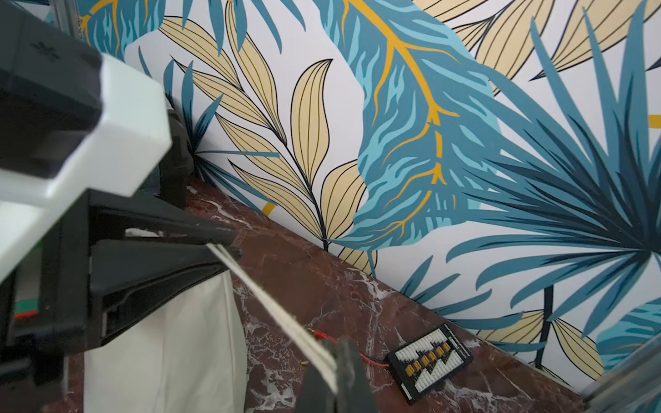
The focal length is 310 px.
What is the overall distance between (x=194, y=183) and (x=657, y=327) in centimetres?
87.1

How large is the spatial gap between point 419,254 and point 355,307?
0.150 metres

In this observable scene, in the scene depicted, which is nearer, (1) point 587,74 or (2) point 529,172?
(1) point 587,74

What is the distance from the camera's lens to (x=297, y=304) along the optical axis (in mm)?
554

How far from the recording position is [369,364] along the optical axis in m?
0.512

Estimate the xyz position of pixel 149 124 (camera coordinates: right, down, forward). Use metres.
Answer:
(-0.054, -0.023, 0.092)

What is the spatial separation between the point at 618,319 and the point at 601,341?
0.173 ft

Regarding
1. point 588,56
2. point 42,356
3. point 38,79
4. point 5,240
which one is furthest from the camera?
point 588,56

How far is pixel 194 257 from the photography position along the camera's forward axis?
6.67 inches

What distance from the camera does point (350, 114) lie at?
0.521 m

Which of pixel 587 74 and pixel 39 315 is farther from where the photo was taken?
pixel 587 74

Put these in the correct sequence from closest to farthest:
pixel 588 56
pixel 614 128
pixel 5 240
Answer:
1. pixel 5 240
2. pixel 588 56
3. pixel 614 128

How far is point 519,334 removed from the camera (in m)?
0.592

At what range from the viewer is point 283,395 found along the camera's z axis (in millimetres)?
450

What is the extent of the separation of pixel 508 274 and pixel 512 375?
0.164 metres

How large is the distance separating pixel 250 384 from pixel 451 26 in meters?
0.534

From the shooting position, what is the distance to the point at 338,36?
0.468 meters

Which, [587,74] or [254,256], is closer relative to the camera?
[587,74]

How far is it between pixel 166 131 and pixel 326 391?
0.083m

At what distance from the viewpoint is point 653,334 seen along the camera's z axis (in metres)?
0.499

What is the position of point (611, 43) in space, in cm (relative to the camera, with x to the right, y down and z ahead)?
(33.7, -18.3, 35.5)

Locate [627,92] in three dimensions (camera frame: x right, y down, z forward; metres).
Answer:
(0.369, -0.132, 0.372)

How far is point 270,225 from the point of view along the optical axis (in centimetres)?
67.3
